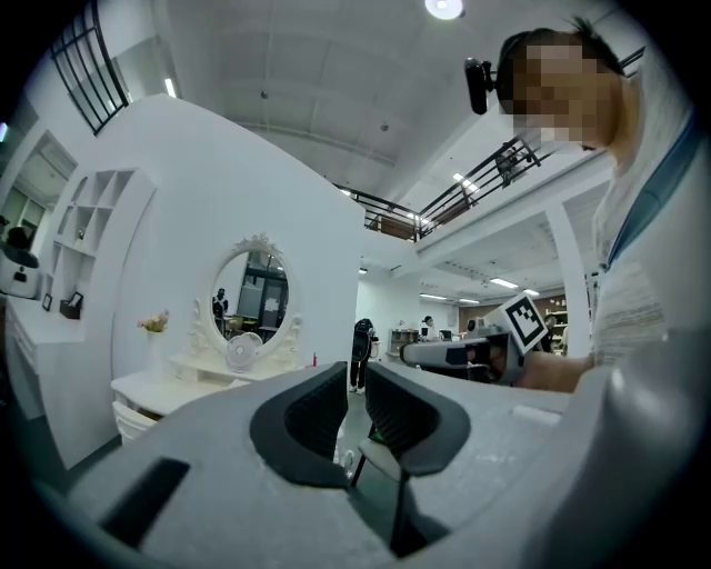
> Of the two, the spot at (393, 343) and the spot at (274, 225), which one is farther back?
The spot at (393, 343).
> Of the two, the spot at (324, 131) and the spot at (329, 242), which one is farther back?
The spot at (324, 131).
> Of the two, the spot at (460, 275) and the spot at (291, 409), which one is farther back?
The spot at (460, 275).
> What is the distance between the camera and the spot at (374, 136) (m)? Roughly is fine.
3.8 meters.
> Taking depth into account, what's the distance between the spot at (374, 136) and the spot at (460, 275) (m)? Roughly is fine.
4.4 meters.
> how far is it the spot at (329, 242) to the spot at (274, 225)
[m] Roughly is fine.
0.4 meters.
